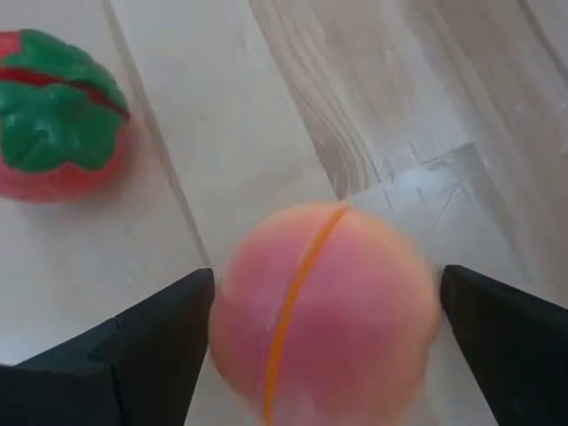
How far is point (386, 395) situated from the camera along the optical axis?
0.076m

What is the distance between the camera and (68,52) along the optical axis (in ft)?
0.328

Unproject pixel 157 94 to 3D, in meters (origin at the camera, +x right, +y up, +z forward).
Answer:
(-0.042, 0.040, 0.130)

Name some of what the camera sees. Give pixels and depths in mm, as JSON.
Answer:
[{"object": "red strawberry", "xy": [32, 113], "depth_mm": 91}]

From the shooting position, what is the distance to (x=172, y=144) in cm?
12.7

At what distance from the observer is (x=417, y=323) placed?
0.079 meters

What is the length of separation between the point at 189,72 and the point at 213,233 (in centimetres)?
5.5

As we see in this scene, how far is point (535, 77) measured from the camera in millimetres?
114

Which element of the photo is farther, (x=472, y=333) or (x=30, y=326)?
(x=30, y=326)

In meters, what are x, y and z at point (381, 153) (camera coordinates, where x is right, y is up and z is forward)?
(0.030, 0.018, 0.117)

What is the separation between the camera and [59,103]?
3.72 inches

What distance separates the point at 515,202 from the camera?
0.110 meters

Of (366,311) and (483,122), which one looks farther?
(483,122)

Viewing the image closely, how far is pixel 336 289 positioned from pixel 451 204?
0.056 m

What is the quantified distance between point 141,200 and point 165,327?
0.204 feet

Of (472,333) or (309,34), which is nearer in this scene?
(472,333)

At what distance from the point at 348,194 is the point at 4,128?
0.090 m

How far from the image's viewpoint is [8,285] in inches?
5.03
